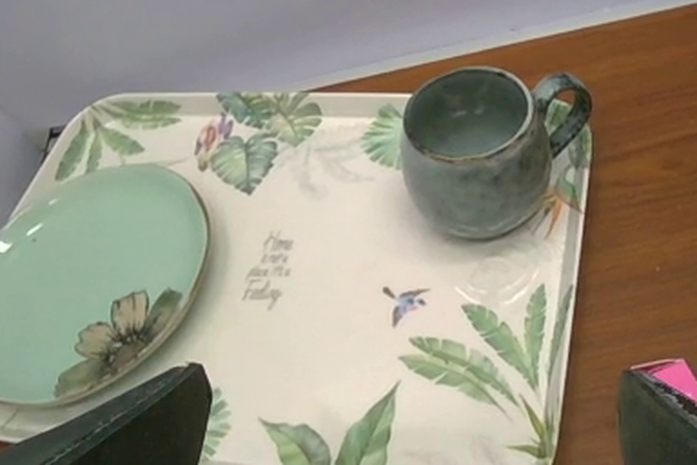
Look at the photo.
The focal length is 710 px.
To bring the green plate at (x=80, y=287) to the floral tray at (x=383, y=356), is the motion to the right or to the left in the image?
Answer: Right.
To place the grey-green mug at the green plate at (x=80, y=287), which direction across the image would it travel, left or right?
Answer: Left.
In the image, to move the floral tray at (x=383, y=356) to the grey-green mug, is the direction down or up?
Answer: Up.
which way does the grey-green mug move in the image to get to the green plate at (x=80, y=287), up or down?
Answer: Down.
